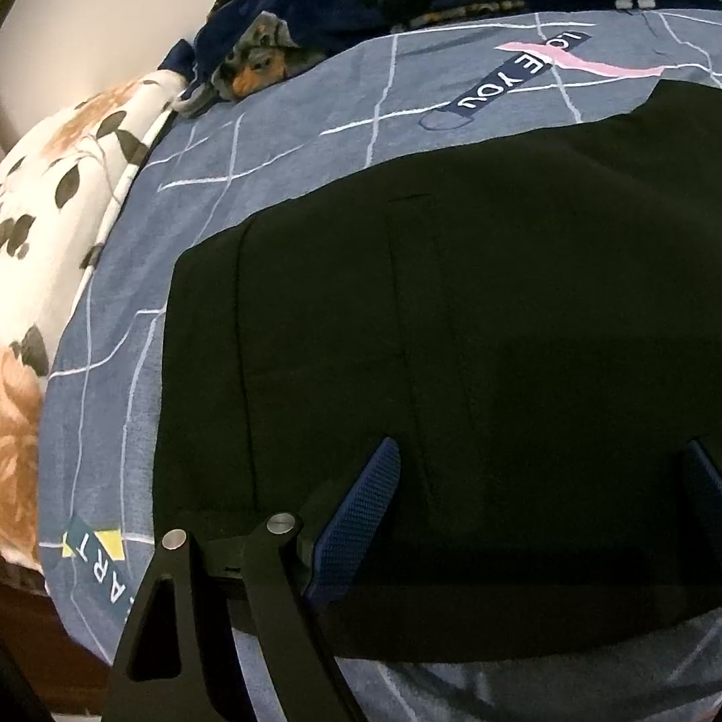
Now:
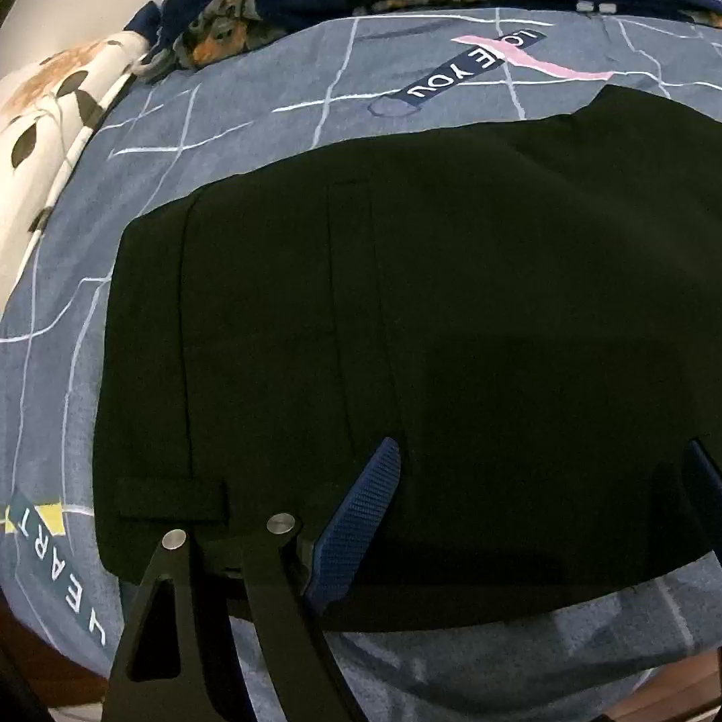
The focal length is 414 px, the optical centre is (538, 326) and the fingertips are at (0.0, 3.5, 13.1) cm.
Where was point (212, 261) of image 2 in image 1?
[271, 287]
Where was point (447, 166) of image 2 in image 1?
[511, 175]
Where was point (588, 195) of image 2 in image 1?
[662, 195]
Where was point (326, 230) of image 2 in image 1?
[390, 248]
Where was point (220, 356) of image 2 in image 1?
[285, 385]
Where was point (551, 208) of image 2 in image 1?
[625, 211]
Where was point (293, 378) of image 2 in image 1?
[364, 405]
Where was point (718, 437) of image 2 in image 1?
out of view
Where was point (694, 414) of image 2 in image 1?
out of view
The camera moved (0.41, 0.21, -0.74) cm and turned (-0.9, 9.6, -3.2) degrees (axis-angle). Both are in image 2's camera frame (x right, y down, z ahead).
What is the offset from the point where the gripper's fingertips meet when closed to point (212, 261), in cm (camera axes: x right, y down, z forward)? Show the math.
Match in image 1: (271, 287)
Lens distortion: too large to triangulate
Depth by eye: about 12.3 cm
Right of the camera: about -12.8 cm
Down from the camera: about -2.5 cm
Offset = (right, down, depth) - fingertips = (-12.8, -2.5, 12.3) - (0.0, 3.5, 13.1) = (-12.8, -6.0, -0.8) cm
Would the fingertips close on that exact spot? no
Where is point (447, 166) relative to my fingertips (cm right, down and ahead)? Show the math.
Match in image 1: (511, 175)
Lens distortion: small
With the camera's turn undone = (511, 175) rotated by (0.9, -9.6, 3.2) degrees = (449, 161)
Shift in y = 161 - 166 = -5 px, too small to triangulate
Depth by eye: about 15.6 cm
Right of the camera: about -3.7 cm
Down from the camera: about -6.4 cm
Offset = (right, down, depth) - fingertips = (-3.7, -6.4, 15.6) - (0.0, 3.5, 13.1) = (-3.7, -9.9, 2.5) cm
Would the fingertips close on that exact spot? no
